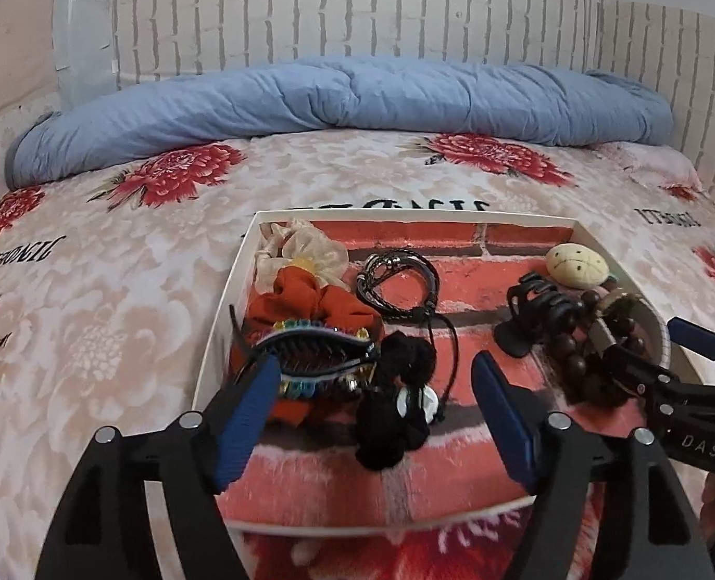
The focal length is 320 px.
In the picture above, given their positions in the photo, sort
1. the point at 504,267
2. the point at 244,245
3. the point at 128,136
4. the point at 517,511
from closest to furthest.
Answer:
the point at 517,511 → the point at 244,245 → the point at 504,267 → the point at 128,136

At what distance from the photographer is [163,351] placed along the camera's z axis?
194mm

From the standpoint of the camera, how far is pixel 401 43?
80.5 centimetres

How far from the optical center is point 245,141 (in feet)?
1.83

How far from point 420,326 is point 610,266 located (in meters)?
0.20

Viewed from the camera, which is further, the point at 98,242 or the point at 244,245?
the point at 98,242

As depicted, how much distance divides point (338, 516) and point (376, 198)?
1.024 ft

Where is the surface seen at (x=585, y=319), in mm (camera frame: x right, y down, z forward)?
(172, 25, 200)

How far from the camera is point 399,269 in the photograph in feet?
0.85

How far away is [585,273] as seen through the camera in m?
0.21

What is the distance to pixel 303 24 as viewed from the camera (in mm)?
731

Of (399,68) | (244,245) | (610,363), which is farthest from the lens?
(399,68)

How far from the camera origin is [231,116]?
533 mm

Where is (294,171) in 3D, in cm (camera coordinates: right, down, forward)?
(-9.0, -16.6, 42.5)

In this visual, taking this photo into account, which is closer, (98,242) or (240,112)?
(98,242)

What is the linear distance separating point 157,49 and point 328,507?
1.23 metres

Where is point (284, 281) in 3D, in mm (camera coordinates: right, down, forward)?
(-40, -5, 176)

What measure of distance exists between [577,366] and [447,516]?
0.411 feet

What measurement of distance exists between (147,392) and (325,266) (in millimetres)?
154

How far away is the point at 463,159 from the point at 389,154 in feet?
0.41

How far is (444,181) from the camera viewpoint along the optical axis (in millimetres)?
392

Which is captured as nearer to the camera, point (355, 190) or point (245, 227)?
point (245, 227)

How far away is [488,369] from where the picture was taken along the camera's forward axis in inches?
3.88
